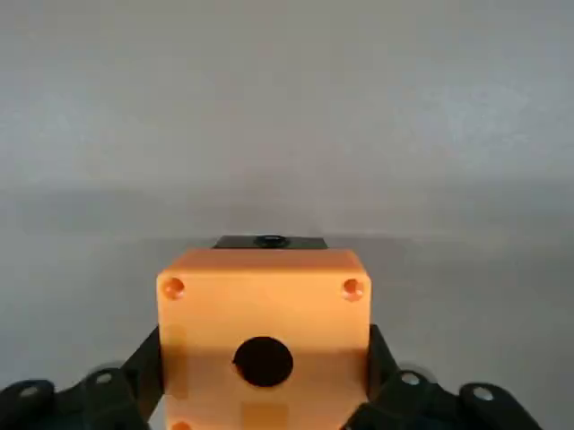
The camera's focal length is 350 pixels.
In the depth comparison of the orange button box at [264, 305] and the spot at [414, 253], the closer one is the orange button box at [264, 305].
The depth of the spot at [530, 32] is 20.6 cm.
The segment joining the orange button box at [264, 305] and the spot at [158, 279] has a length of 3.8 cm.
Measured from the camera, the spot at [352, 122] is 21.5 cm away.
In camera coordinates, the spot at [158, 279] has a depth of 12.2 cm.
